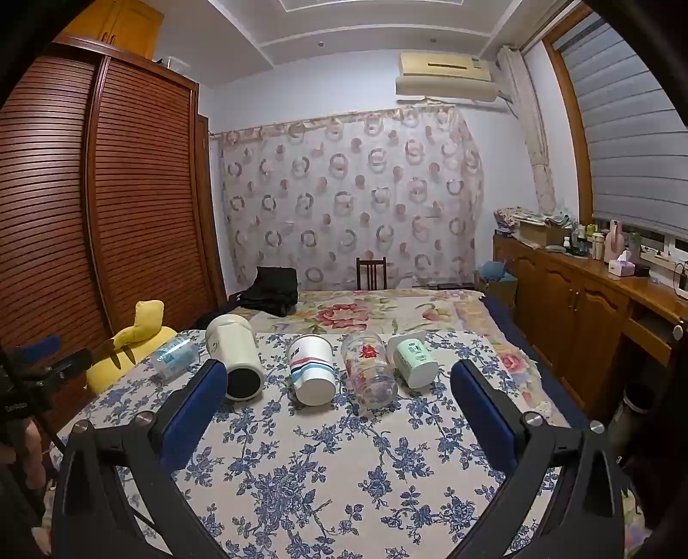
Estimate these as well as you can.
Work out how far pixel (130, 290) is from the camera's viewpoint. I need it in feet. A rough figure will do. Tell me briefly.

I'd say 3 feet.

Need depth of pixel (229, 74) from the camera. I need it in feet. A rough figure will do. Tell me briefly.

The depth is 6 feet.

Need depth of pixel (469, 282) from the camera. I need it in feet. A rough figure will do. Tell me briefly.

It's about 7 feet away.

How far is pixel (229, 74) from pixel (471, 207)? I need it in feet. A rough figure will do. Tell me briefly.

Roughly 8 feet.

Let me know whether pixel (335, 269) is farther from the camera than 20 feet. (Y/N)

N

